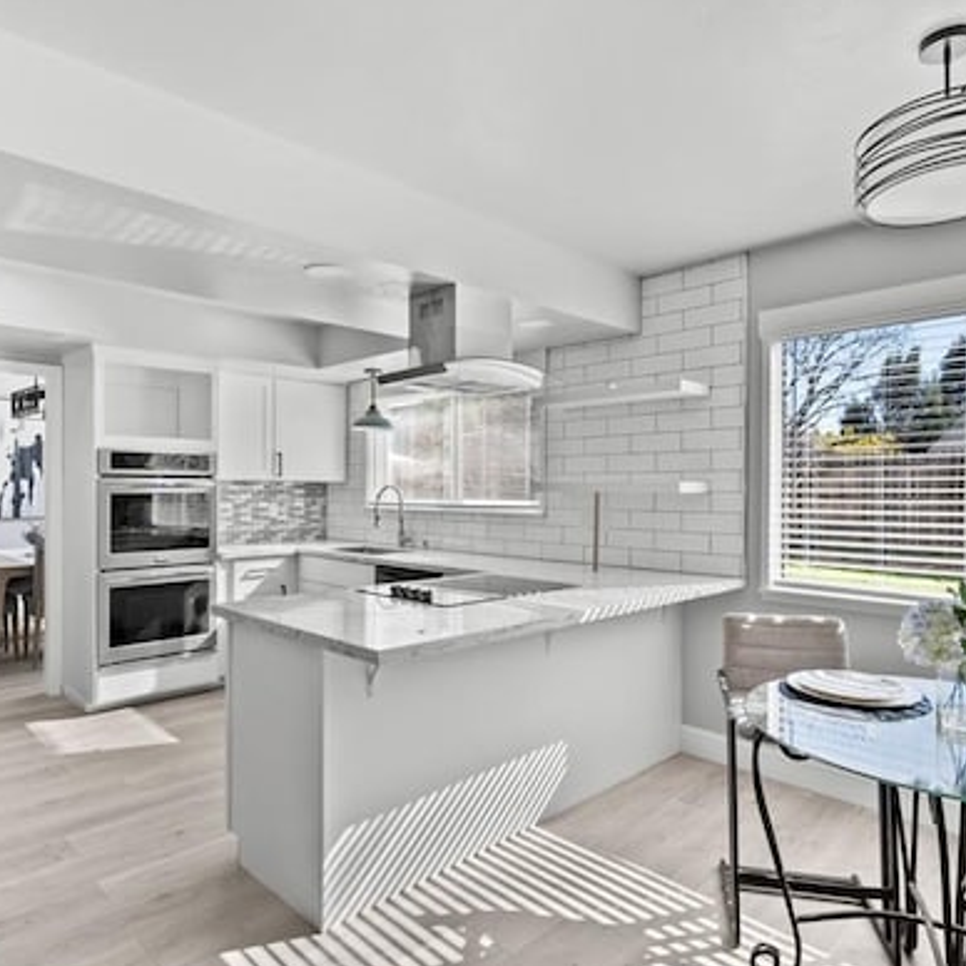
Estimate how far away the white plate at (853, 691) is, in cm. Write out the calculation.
Edge pixels: (782, 679), (922, 702)
Actual size ~ 39.6 cm
Size in pixels = sqrt((922 - 782)**2 + (702 - 679)**2) = 142 px
Focal length ~ 750 px
Depth = focal length * actual size / size in pixels = 750 * 39.6 / 142 = 209.2 cm
